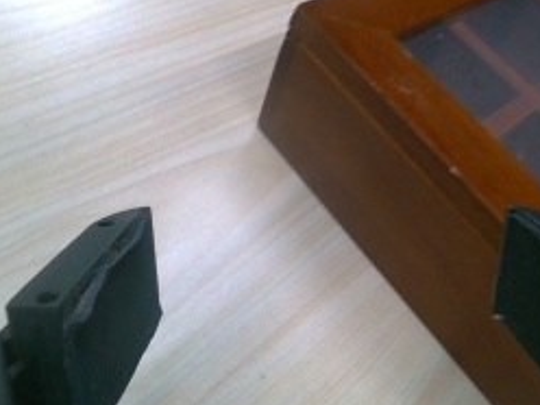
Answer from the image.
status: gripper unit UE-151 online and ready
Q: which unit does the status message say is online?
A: UE-151
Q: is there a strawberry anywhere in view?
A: no, there isn't one
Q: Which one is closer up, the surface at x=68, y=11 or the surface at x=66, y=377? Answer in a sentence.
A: Between the surface at x=68, y=11 and the surface at x=66, y=377, the one that comes first in depth is the surface at x=66, y=377.
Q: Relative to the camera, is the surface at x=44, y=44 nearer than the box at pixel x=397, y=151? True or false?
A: false
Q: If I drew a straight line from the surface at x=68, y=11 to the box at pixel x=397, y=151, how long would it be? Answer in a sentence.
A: As the crow flies, the surface at x=68, y=11 to the box at pixel x=397, y=151 is 15.7 cm.
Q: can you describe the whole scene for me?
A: a reddish-brown wooden box-like object with a framed, dark panelled top sits on a pale wood-grain surface. two dark gripper fingers show at the left and right edges of the view, with the one on the right overlapping the wooden object.
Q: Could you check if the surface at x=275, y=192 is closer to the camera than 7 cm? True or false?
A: false
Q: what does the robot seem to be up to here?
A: probably reaching toward a wooden object
